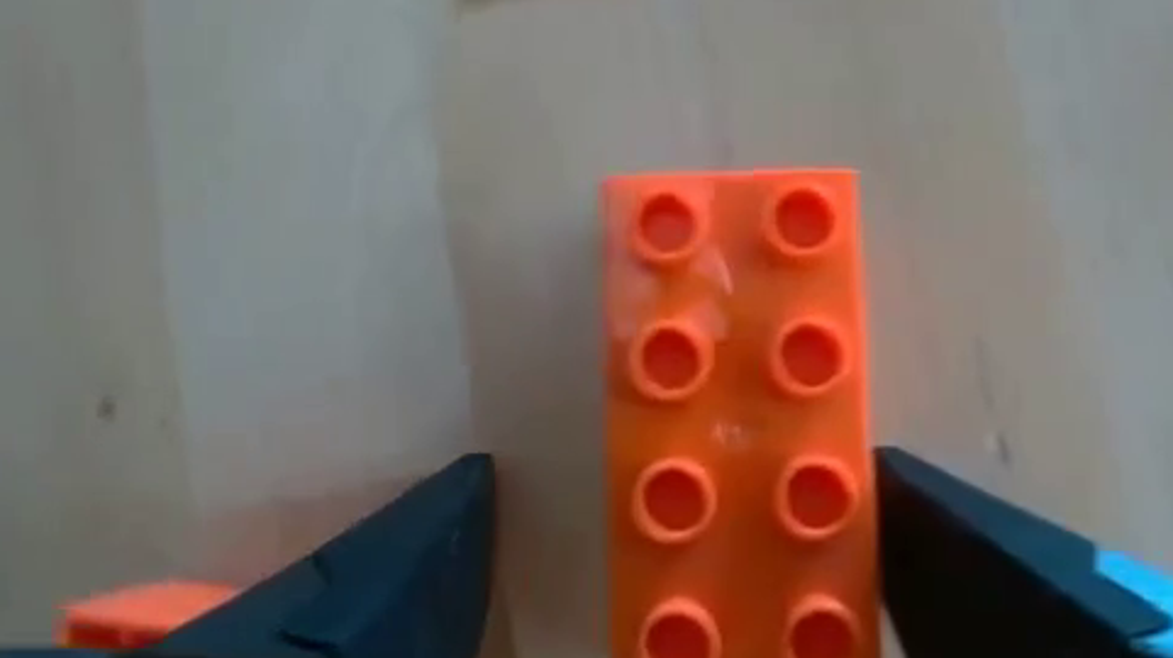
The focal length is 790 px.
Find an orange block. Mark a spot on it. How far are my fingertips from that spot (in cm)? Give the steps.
Where the fingertips would meet: at (687, 484), depth ≈ 10.9 cm
Orange block: at (740, 464), depth ≈ 8.7 cm
Forward = object depth - fingertip depth = 8.7 - 10.9 = -2.2 cm
Right of the fingertips ≈ 0.4 cm
Down from the fingertips ≈ -0.6 cm
Total distance = sqrt(forward^2 + right^2 + down^2) = sqrt((-2.2)^2 + 0.4^2 + (-0.6)^2) = 2.3 cm
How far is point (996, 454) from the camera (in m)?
0.107
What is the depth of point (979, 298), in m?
0.110
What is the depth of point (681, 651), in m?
0.085
